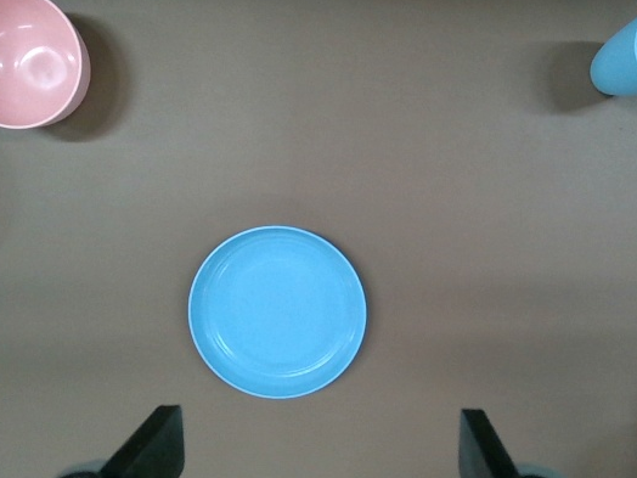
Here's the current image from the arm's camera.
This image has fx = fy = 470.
The off-center distance of the blue plate at 276,298 from the gripper centerline is 7.8 cm to the left.
From the viewpoint of this photo, the blue plate at 276,298 is 54.2 cm away.
